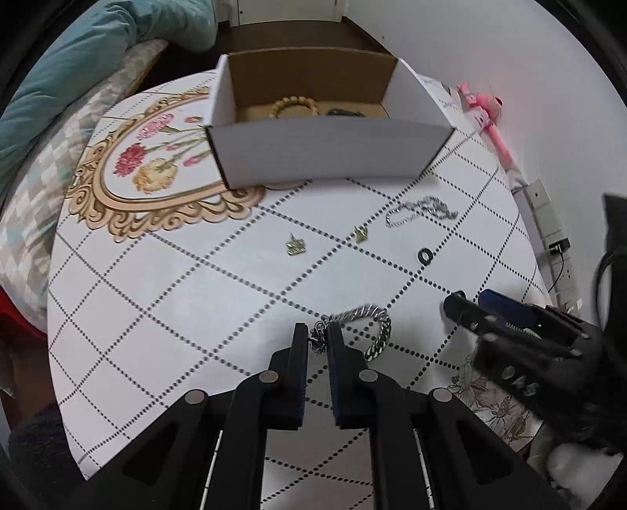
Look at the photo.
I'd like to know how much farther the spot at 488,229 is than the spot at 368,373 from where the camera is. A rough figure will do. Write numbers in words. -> Thirteen centimetres
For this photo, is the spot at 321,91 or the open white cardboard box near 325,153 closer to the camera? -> The open white cardboard box near 325,153
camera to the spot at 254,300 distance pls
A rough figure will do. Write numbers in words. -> Sixteen centimetres
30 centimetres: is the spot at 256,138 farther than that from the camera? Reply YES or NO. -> NO
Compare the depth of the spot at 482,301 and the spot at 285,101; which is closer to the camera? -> The spot at 482,301
